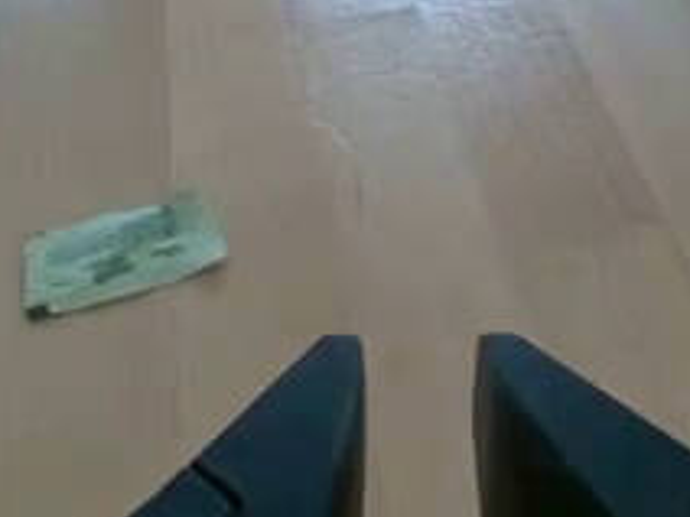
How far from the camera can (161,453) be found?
268mm

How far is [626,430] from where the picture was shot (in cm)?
8.4

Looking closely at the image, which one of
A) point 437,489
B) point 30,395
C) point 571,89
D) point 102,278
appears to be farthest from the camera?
point 571,89

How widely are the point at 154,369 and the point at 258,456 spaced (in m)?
0.215

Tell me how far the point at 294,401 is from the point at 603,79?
285 mm

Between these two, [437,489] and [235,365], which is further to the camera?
[235,365]

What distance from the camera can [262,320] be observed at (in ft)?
0.967

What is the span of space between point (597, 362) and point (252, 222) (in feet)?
0.363

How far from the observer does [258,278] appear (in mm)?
307

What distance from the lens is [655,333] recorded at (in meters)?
0.279

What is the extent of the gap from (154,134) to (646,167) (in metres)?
0.160

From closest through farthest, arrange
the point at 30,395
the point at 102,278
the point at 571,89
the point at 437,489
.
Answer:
1. the point at 437,489
2. the point at 30,395
3. the point at 102,278
4. the point at 571,89

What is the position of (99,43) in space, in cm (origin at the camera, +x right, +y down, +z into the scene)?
(-9.5, -8.3, 39.8)

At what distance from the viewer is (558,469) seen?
79mm

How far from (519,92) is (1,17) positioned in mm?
214

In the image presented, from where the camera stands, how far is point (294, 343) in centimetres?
28.8

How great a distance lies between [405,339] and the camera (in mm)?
285

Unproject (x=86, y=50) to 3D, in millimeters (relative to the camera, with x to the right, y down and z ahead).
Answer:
(-100, -80, 397)

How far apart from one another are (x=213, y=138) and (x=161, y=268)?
59 mm

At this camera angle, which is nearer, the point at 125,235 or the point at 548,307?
the point at 548,307

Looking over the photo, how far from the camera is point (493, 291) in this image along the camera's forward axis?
0.294 metres

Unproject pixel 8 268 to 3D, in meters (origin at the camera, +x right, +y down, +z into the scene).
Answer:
(-0.104, 0.003, 0.320)

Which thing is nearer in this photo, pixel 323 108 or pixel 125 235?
pixel 125 235
